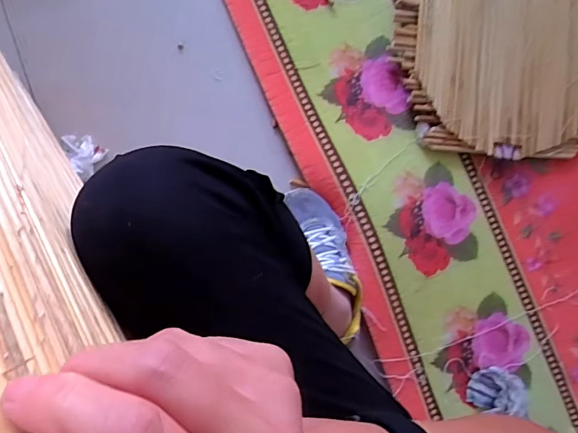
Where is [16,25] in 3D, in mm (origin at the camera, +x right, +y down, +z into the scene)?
(-406, -286, 644)

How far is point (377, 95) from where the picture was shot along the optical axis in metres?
0.713

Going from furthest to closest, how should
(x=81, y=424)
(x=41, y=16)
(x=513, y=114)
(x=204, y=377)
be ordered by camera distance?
(x=513, y=114)
(x=41, y=16)
(x=204, y=377)
(x=81, y=424)

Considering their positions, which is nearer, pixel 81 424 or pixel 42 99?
pixel 81 424

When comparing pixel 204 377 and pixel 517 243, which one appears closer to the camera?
pixel 204 377

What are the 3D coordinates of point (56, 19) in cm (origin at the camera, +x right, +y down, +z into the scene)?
(-35.4, -30.0, 66.0)

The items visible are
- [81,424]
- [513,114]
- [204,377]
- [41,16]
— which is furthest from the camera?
[513,114]

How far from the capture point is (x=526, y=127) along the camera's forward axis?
717mm

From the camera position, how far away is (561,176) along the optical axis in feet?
2.438

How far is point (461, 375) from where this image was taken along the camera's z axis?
0.694 meters

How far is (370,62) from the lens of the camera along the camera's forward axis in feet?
2.340

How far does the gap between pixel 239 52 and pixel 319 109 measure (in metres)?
0.154

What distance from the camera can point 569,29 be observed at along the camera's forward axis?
2.492ft

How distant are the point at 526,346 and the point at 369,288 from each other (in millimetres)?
269

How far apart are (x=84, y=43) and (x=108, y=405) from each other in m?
0.695

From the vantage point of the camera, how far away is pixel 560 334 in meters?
0.708

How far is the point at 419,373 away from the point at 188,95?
1.809ft

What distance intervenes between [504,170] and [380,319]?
0.313 meters

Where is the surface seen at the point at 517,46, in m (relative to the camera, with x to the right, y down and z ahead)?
(0.365, -0.271, 0.726)

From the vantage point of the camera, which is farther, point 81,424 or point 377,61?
point 377,61

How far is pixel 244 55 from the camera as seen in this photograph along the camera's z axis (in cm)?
68.9

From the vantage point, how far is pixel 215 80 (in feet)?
2.234

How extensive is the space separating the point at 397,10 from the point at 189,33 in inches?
13.21
